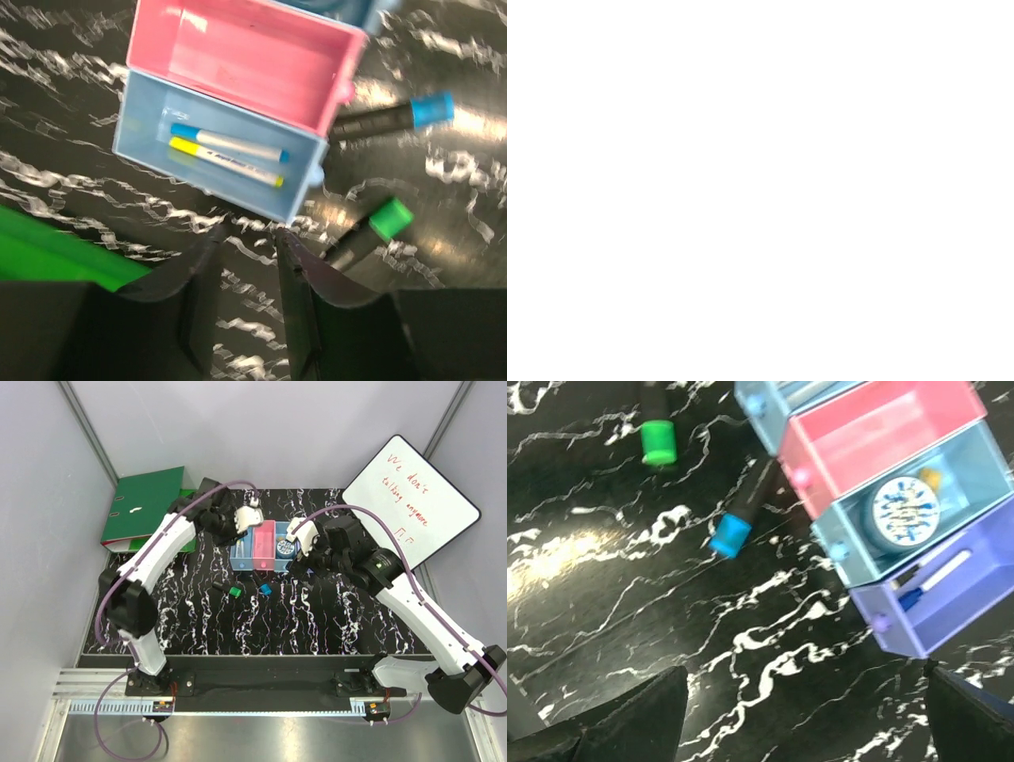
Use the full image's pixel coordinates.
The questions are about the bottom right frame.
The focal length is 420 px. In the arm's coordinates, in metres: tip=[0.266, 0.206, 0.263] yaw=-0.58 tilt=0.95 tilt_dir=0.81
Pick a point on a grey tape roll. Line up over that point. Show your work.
Grey tape roll: at (905, 511)
Spot straight below the gripper: (744, 660)
Offset right in the picture ≈ 0.132 m
Offset up in the picture ≈ 0.126 m
Picture right, in the arm's axes = (cos(yaw), sin(yaw)) = (cos(-0.58), sin(-0.58)) = (0.836, -0.548)
Picture up, in the arm's axes = (-sin(yaw), cos(yaw)) = (0.548, 0.836)
Move = offset right * picture right + offset up * picture up = 0.132 * (0.836, -0.548) + 0.126 * (0.548, 0.836) = (0.179, 0.033) m
Target = tip + move = (0.266, 0.206) + (0.179, 0.033) = (0.445, 0.239) m
Length of the move = sqrt(0.179^2 + 0.033^2) = 0.182 m
Lined up to begin with (within 0.02 m)? 0.182 >= 0.02, so no
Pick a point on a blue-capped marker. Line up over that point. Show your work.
Blue-capped marker: at (932, 581)
Spot straight below the gripper: (744, 660)
Offset right in the picture ≈ 0.189 m
Offset up in the picture ≈ 0.077 m
Picture right, in the arm's axes = (cos(yaw), sin(yaw)) = (cos(-0.58), sin(-0.58)) = (0.836, -0.548)
Picture up, in the arm's axes = (-sin(yaw), cos(yaw)) = (0.548, 0.836)
Move = offset right * picture right + offset up * picture up = 0.189 * (0.836, -0.548) + 0.077 * (0.548, 0.836) = (0.200, -0.039) m
Target = tip + move = (0.266, 0.206) + (0.200, -0.039) = (0.466, 0.167) m
Length of the move = sqrt(0.200^2 + (-0.039)^2) = 0.204 m
Lined up to begin with (within 0.02 m)? 0.204 >= 0.02, so no
